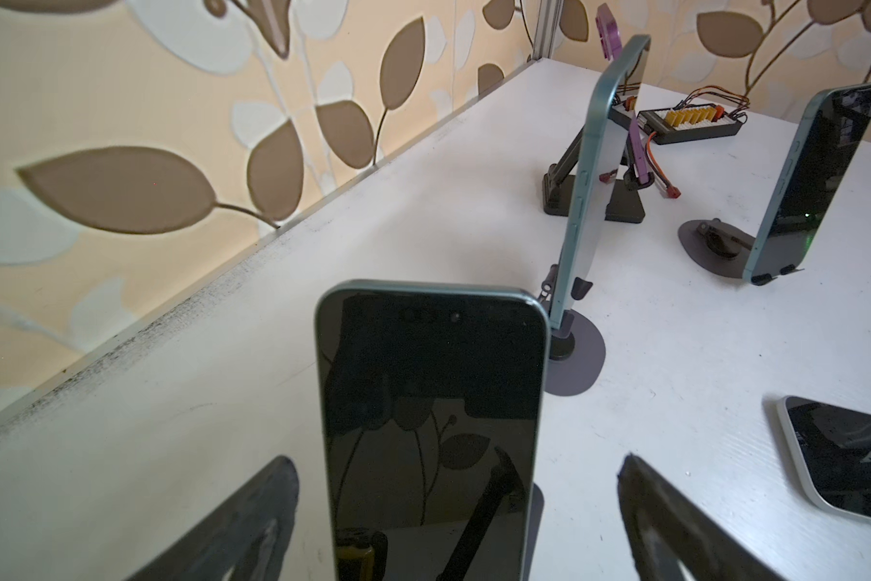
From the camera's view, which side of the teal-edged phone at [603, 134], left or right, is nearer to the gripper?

left

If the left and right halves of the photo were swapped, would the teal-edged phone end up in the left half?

yes

